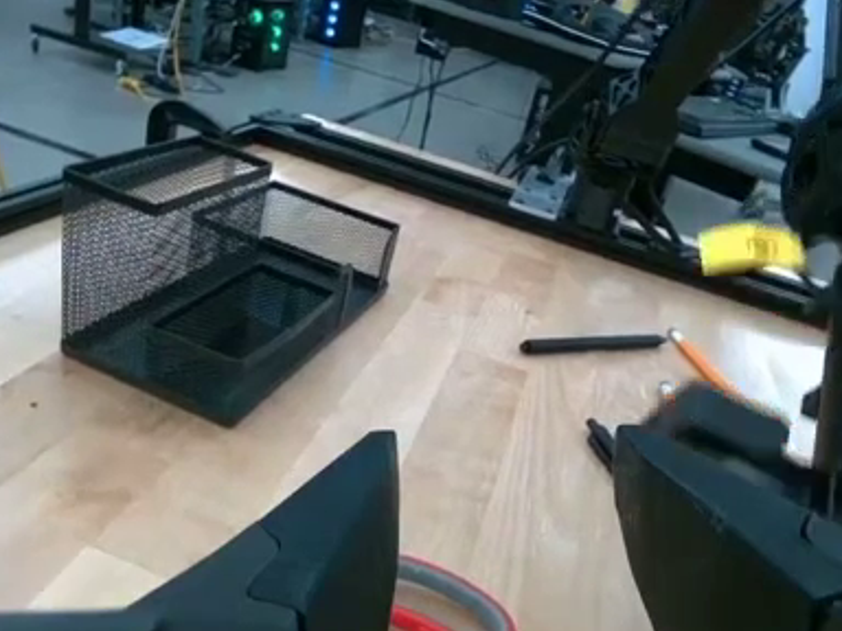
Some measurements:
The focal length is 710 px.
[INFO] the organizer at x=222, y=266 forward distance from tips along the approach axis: 283 mm
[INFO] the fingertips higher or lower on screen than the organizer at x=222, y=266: Lower
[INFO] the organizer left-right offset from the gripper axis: Left: 129 mm
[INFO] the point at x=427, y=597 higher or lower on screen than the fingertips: Lower
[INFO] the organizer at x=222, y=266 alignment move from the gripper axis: Left: 129 mm, down: 47 mm
